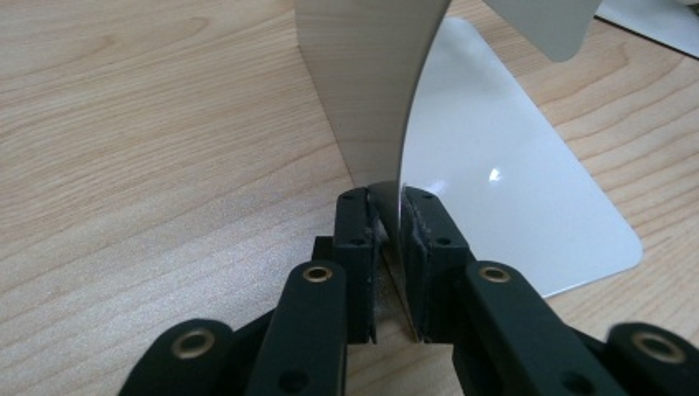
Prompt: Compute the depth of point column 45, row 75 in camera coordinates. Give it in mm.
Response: The camera is 145 mm from point column 45, row 75.

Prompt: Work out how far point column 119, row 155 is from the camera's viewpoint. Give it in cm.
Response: It's about 13 cm away.

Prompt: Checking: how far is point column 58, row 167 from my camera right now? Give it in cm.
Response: Estimated at 12 cm.

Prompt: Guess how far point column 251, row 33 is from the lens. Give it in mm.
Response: 166 mm from the camera.

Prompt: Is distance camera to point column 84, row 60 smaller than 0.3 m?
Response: Yep

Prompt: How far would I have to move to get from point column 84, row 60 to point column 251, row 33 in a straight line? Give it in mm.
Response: My estimate is 71 mm.

